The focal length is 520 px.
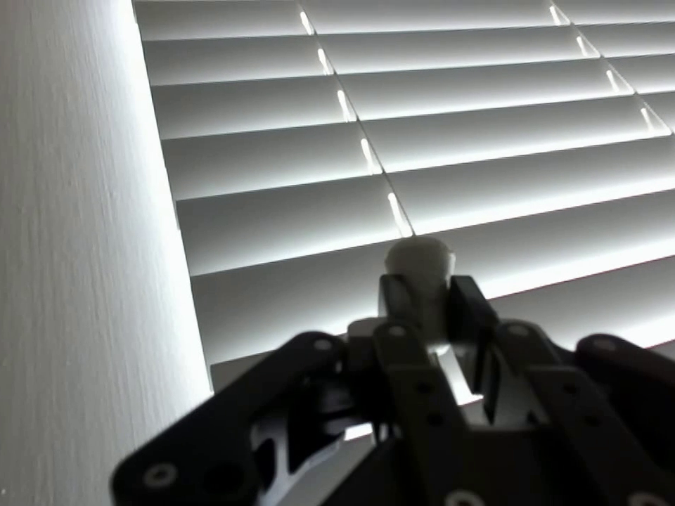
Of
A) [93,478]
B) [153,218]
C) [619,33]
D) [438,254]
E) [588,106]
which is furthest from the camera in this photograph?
[619,33]

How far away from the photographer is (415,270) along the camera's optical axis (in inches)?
6.47

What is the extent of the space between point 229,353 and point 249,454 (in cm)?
13.0

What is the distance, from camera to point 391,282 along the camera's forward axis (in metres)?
0.159

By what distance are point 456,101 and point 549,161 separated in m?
0.071

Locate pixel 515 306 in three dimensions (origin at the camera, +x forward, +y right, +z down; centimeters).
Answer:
(25.5, 8.8, 2.6)

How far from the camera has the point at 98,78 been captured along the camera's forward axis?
0.345 m

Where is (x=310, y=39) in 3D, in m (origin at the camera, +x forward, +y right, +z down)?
(0.352, -0.019, -0.146)

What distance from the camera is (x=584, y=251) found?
286mm

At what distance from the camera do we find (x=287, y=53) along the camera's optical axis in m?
0.338

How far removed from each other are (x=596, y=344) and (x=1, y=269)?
26.8 cm

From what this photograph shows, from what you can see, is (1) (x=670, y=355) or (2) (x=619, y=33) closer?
(1) (x=670, y=355)

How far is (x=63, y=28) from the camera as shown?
367 millimetres

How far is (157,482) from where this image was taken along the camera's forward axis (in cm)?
8.0

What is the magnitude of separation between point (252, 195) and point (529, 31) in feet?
0.947

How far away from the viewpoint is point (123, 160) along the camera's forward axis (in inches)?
12.24

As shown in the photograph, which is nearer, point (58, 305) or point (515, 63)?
point (58, 305)

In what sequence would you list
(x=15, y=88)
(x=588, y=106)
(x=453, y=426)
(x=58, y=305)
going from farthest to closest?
(x=588, y=106)
(x=15, y=88)
(x=58, y=305)
(x=453, y=426)

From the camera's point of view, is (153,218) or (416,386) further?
(153,218)

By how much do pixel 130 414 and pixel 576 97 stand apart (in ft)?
1.156

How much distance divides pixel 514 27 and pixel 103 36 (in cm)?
31.3

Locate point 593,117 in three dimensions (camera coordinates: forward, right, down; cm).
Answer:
(36.3, 17.8, -9.4)

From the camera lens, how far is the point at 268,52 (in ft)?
1.101
